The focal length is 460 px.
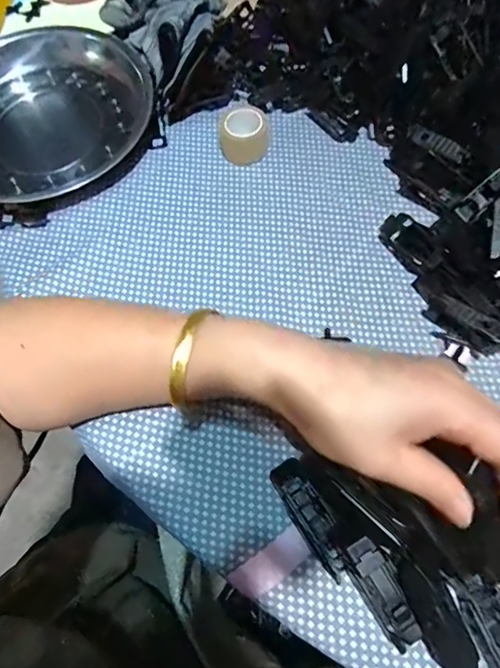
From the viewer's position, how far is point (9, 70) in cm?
40.9

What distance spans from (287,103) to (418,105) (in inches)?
4.13

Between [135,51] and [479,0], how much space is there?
27.2cm

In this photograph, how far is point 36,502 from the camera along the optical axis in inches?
41.00

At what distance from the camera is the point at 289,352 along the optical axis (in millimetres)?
217

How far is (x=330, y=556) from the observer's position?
0.251 m

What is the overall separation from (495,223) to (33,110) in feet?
1.261

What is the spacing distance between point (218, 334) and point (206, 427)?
84mm

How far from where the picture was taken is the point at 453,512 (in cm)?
21.1

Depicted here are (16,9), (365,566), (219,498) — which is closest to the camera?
(365,566)

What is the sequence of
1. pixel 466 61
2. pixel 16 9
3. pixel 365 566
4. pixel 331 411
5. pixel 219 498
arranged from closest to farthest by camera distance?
pixel 331 411 → pixel 365 566 → pixel 219 498 → pixel 466 61 → pixel 16 9

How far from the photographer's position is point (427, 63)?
36.2 cm

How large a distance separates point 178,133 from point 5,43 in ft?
0.594

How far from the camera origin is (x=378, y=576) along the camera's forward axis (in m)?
0.236

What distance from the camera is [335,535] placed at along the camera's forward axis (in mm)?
258

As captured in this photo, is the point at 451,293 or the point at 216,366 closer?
the point at 216,366

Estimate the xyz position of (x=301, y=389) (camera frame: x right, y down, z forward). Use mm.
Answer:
(23, 25, 208)

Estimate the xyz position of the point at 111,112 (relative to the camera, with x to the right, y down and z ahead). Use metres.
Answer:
(-0.119, -0.188, 0.402)

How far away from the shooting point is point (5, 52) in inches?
15.86

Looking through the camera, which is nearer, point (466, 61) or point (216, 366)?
point (216, 366)

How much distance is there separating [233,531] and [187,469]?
1.76 inches

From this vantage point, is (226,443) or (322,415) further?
(226,443)

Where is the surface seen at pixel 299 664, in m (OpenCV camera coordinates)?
(0.074, 0.489, 0.665)
